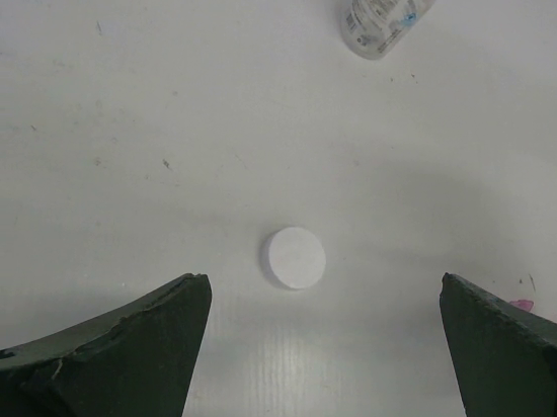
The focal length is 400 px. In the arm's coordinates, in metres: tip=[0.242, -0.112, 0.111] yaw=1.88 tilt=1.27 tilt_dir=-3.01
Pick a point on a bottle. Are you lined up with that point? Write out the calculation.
Bottle: pixel (381, 13)
Where the gripper would land if lowered straight down: (244, 313)
Error right in the image ≈ 0.073 m
Error up in the image ≈ 0.219 m
Image right, in the arm's axes = (cos(yaw), sin(yaw)) = (cos(1.88), sin(1.88)) = (-0.304, 0.953)
Image up, in the arm's axes = (-sin(yaw), cos(yaw)) = (-0.953, -0.304)
Move = error right * image right + error up * image up = 0.073 * (-0.304, 0.953) + 0.219 * (-0.953, -0.304) = (-0.231, 0.003) m
New position = tip + move = (0.242, -0.112) + (-0.231, 0.003) = (0.011, -0.109) m
Length of the move = sqrt((-0.231)^2 + 0.003^2) = 0.231 m
Lined up (within 0.02 m)? 0.231 >= 0.02, so no
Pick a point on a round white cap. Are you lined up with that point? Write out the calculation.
Round white cap: pixel (294, 258)
Where the gripper would land if lowered straight down: (244, 313)
Error right in the image ≈ 0.026 m
Error up in the image ≈ 0.034 m
Image right, in the arm's axes = (cos(yaw), sin(yaw)) = (cos(1.88), sin(1.88)) = (-0.304, 0.953)
Image up, in the arm's axes = (-sin(yaw), cos(yaw)) = (-0.953, -0.304)
Move = error right * image right + error up * image up = 0.026 * (-0.304, 0.953) + 0.034 * (-0.953, -0.304) = (-0.040, 0.014) m
New position = tip + move = (0.242, -0.112) + (-0.040, 0.014) = (0.202, -0.098) m
Length of the move = sqrt((-0.040)^2 + 0.014^2) = 0.042 m
Lined up (within 0.02 m)? 0.042 >= 0.02, so no
